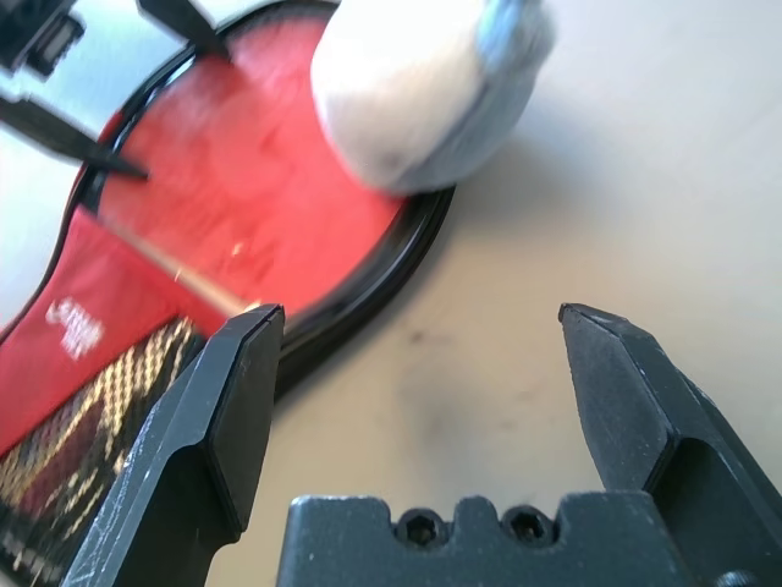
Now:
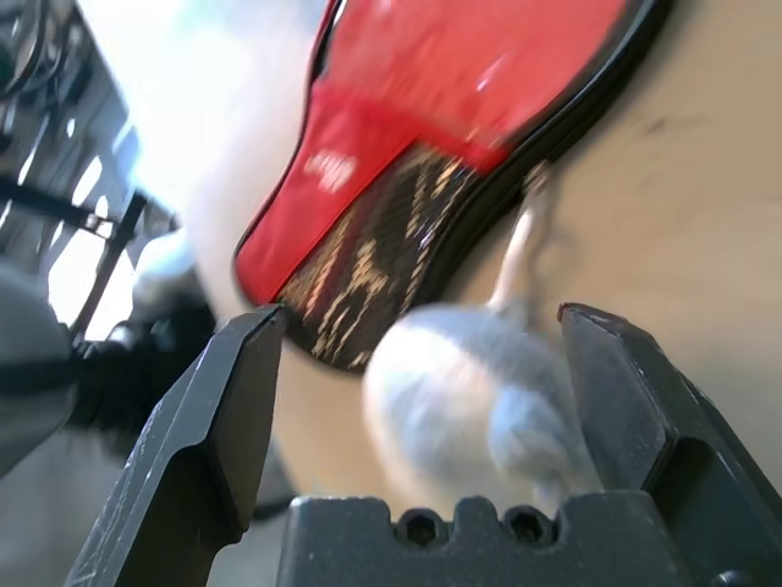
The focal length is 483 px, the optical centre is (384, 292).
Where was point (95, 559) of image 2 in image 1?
on the gripper
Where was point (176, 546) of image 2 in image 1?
on the gripper
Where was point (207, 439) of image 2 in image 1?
on the gripper
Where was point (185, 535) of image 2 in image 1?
on the gripper
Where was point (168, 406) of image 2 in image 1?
on the gripper
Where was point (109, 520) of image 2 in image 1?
on the gripper
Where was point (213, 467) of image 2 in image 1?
on the gripper
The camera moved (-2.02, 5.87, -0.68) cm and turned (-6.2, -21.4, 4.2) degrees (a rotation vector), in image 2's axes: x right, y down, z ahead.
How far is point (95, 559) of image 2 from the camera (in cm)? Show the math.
In image 1: it moves with the camera, so can't triangulate
Depth by eye ≈ 6.2 cm
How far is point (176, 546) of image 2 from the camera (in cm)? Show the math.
In image 1: it moves with the camera, so can't triangulate
Depth by eye ≈ 7.3 cm
